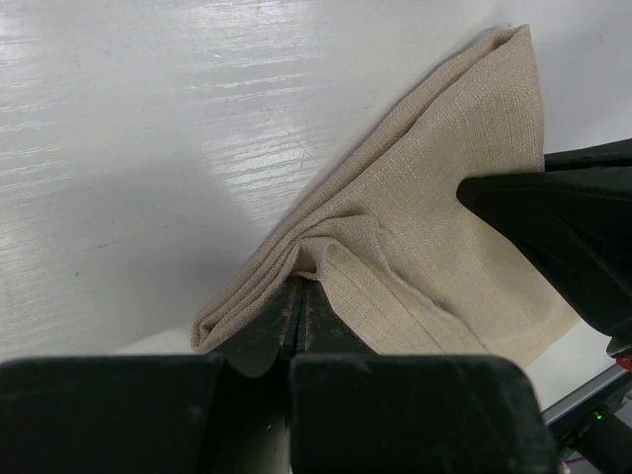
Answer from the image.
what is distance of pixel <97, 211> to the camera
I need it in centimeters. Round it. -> 11 cm
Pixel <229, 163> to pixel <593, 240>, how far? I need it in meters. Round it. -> 0.13 m
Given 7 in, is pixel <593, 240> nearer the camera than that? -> yes
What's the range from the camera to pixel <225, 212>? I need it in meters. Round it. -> 0.13 m
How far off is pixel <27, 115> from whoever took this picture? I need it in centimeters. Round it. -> 9 cm
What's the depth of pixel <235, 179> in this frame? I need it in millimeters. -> 124 mm
